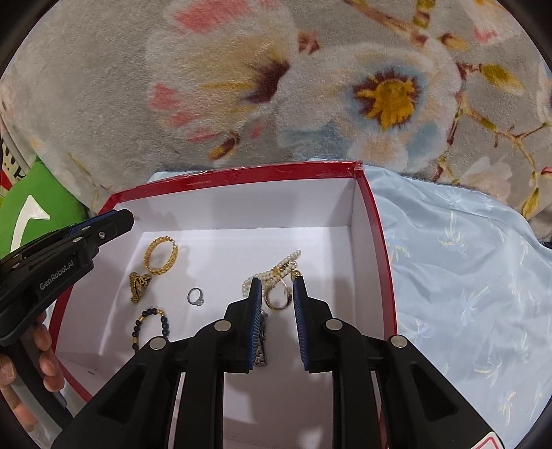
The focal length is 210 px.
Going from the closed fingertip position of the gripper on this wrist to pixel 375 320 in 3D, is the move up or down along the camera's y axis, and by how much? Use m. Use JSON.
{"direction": "down", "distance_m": 0.022}

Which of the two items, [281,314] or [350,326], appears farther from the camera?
[281,314]

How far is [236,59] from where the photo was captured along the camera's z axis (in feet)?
0.477

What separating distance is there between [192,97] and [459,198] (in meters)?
0.367

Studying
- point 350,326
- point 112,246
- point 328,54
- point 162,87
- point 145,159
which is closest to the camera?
point 350,326

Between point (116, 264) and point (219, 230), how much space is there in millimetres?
170

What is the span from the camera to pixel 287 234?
9.73 inches

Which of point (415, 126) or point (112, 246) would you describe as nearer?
point (415, 126)

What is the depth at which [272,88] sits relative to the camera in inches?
6.80

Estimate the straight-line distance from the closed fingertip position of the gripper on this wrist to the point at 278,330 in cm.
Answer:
7.7

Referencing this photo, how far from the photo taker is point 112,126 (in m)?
0.202

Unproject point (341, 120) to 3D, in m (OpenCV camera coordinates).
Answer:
(0.067, -0.117, 0.197)

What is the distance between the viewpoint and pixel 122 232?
5.43 inches

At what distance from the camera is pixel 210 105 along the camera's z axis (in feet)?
0.624

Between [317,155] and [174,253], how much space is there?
0.221 metres

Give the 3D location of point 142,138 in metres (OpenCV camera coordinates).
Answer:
(-0.183, -0.127, 0.228)

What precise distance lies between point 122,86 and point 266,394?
35.4 centimetres

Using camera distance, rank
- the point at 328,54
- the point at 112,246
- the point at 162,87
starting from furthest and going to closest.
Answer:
1. the point at 112,246
2. the point at 162,87
3. the point at 328,54

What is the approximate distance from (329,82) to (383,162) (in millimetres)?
119

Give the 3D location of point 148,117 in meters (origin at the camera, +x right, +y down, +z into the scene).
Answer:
(-0.157, -0.140, 0.200)

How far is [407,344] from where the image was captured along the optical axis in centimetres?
6.1

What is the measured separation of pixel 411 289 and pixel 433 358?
8.0cm

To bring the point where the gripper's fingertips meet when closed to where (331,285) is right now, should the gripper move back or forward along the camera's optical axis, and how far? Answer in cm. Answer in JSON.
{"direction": "forward", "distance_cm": 7.2}

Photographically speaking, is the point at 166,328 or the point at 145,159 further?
the point at 145,159

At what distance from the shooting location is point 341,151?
9.08 inches

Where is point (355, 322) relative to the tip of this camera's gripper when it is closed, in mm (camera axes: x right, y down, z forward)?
(70, 45, 44)

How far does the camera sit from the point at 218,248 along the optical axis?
9.99 inches
